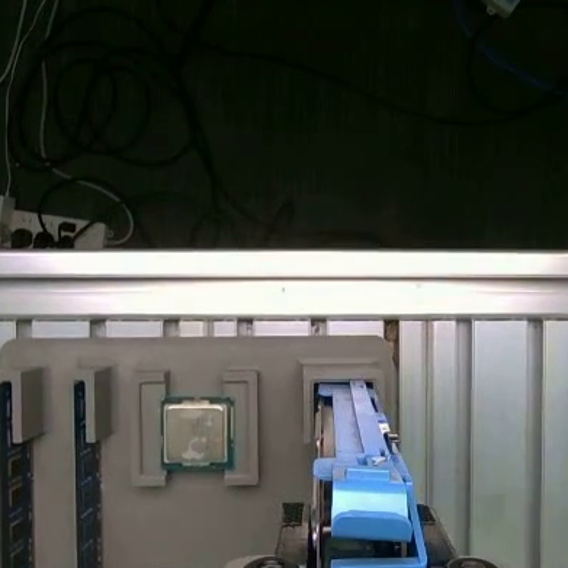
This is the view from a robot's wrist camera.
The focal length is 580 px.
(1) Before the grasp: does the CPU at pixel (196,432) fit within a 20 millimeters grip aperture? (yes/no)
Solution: no
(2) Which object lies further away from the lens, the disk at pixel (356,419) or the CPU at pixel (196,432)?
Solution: the CPU
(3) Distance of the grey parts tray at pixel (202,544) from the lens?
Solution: about 307 millimeters
